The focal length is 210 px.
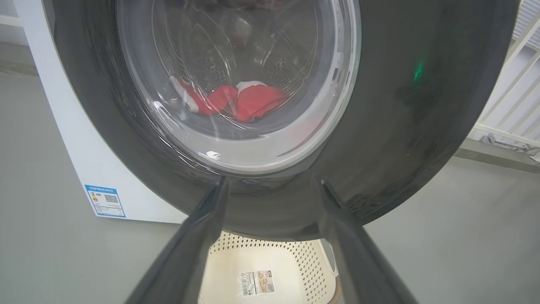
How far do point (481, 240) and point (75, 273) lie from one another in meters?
1.281

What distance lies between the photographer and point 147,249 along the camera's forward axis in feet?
1.651

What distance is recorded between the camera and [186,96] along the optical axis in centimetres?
39.7

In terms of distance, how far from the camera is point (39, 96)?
2.538 ft

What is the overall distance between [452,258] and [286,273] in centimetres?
59.3

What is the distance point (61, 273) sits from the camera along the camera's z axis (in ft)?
1.383

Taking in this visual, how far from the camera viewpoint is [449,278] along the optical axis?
595 millimetres

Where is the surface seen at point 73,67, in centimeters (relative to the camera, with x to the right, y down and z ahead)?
(-26.5, -11.2, 26.8)

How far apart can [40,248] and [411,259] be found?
1006 millimetres

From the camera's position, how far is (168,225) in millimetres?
568

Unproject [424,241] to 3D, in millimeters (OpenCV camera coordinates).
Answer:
(549, 321, 698)

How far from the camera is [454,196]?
36.94 inches

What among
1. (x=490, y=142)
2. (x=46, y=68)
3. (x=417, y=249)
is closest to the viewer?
(x=46, y=68)

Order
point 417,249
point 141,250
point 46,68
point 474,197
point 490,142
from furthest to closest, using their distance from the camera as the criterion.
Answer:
point 490,142 → point 474,197 → point 417,249 → point 141,250 → point 46,68

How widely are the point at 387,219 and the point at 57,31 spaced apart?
95.2cm

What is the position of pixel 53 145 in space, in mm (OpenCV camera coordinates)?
(-719, -15, 662)

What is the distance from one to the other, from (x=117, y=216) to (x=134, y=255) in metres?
0.119

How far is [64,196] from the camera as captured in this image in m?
0.560

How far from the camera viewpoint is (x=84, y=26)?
0.829ft

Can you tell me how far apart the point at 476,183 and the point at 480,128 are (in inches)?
16.27

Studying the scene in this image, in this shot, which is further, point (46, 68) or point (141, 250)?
point (141, 250)

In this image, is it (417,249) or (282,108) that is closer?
(282,108)

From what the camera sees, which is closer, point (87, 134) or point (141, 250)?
point (87, 134)
